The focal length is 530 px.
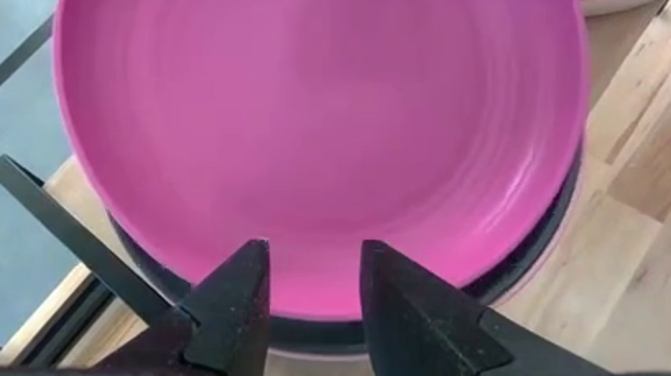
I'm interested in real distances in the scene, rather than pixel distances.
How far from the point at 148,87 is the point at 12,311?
54.70 inches

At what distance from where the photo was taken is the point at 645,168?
394 mm

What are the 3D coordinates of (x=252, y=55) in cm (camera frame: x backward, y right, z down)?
(-21.3, -3.4, -5.4)

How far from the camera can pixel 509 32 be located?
0.21m

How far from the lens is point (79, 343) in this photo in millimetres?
375

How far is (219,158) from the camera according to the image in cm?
20.5

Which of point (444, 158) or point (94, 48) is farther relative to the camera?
point (444, 158)

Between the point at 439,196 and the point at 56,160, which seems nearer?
the point at 439,196

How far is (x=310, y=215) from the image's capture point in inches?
8.15

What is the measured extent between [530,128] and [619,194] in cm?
22.6

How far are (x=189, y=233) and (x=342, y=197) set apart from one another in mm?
60

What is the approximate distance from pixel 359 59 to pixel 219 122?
6.2 cm

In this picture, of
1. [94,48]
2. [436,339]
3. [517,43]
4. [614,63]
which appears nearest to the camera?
[436,339]

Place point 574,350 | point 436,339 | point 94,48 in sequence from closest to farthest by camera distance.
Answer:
point 436,339 < point 94,48 < point 574,350

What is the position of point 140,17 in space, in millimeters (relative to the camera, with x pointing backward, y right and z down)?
(-197, -76, -66)

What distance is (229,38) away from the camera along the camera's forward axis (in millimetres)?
211

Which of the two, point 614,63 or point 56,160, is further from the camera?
point 56,160

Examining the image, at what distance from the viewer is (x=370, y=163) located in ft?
0.70

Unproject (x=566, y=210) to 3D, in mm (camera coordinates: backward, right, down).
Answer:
(-206, 84, 8)

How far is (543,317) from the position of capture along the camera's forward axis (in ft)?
1.18

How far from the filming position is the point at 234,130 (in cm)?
20.8

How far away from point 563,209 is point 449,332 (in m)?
0.15

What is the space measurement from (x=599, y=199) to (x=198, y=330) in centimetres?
37.8
